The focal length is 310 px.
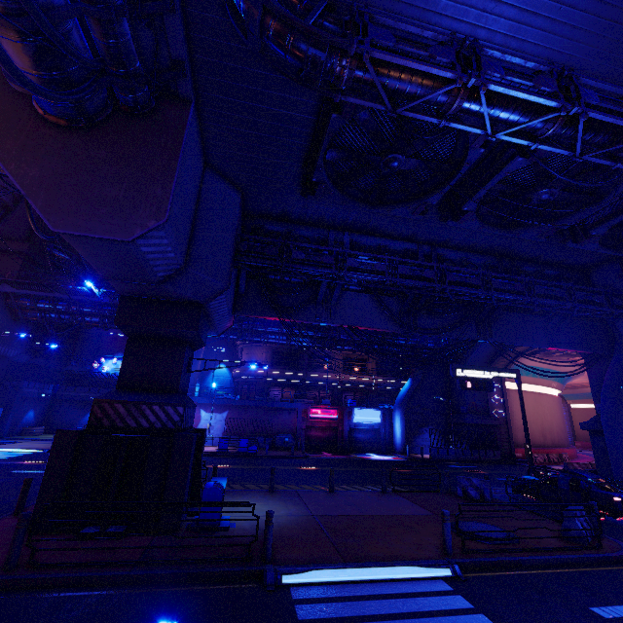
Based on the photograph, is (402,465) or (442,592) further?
(402,465)

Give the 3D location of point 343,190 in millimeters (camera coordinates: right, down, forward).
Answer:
(1235, -4730, 12156)

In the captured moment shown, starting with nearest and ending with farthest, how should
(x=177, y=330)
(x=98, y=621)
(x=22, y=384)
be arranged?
(x=98, y=621)
(x=177, y=330)
(x=22, y=384)

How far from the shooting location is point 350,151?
33.3 ft

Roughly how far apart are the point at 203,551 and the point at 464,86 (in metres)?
12.6

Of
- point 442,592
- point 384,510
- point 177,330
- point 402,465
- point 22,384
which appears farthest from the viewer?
point 22,384

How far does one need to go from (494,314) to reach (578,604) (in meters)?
14.3

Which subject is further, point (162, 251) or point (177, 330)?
point (177, 330)

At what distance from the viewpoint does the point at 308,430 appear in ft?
115

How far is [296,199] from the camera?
14047mm

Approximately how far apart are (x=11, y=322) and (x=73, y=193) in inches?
1150

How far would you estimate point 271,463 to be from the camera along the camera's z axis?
2383 centimetres

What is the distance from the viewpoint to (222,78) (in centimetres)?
910

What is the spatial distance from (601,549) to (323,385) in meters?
33.4

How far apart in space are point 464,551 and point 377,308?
37.9ft

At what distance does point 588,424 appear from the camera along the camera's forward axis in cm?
2123

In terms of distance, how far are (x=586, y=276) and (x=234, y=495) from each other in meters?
23.0

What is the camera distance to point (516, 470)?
27.0m

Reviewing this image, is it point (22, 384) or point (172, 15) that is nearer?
point (172, 15)

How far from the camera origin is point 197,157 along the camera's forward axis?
10867mm

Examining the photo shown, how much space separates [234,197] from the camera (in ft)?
43.8

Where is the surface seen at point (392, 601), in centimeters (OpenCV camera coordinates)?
(174, 620, 667)

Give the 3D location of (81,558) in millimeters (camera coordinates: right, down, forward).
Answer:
(-5471, 5864, 7402)
